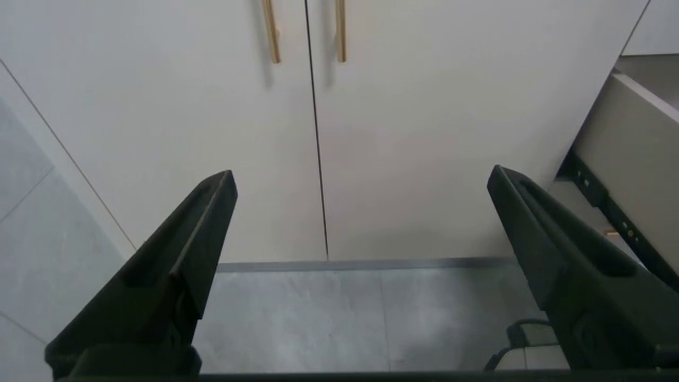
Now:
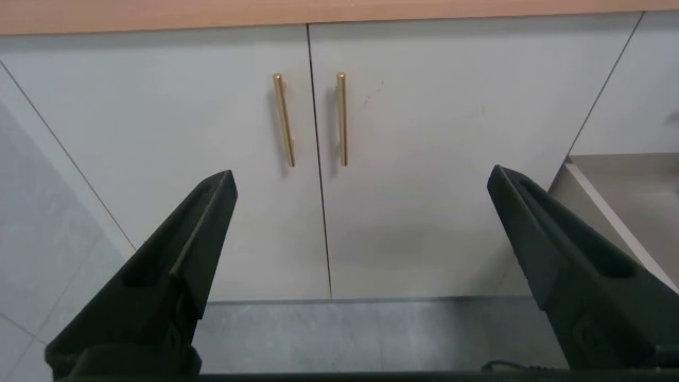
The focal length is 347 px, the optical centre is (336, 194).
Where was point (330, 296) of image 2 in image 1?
[327, 258]
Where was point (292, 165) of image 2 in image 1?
[277, 61]
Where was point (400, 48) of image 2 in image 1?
out of view
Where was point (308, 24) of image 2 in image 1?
out of view
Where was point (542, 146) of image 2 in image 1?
[585, 40]
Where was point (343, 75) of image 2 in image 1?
out of view
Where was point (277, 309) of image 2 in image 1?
[266, 276]
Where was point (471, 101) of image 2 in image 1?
out of view
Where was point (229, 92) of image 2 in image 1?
out of view
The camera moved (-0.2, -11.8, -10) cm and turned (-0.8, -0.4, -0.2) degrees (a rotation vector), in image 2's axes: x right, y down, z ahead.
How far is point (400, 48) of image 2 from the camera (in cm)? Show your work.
Same point in image 1: out of view, so can't triangulate
Estimated depth ≈ 41.1 cm
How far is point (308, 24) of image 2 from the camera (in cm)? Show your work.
Same point in image 1: out of view, so can't triangulate
Estimated depth ≈ 39.6 cm
